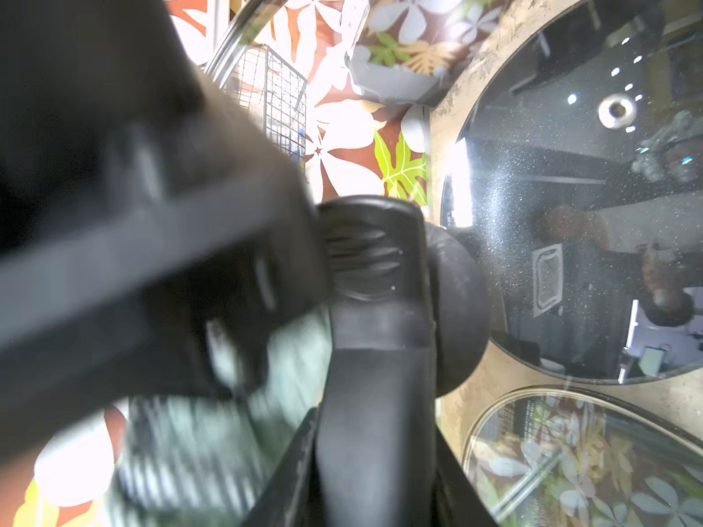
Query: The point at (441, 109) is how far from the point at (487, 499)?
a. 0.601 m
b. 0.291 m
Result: a
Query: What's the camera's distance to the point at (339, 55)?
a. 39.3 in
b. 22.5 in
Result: b
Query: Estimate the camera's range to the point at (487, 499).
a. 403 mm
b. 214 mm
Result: a
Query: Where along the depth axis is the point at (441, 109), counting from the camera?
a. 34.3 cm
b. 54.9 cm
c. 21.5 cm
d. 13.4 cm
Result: b
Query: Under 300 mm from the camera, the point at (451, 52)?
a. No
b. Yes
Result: a
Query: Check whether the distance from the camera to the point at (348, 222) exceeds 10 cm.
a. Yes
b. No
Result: b
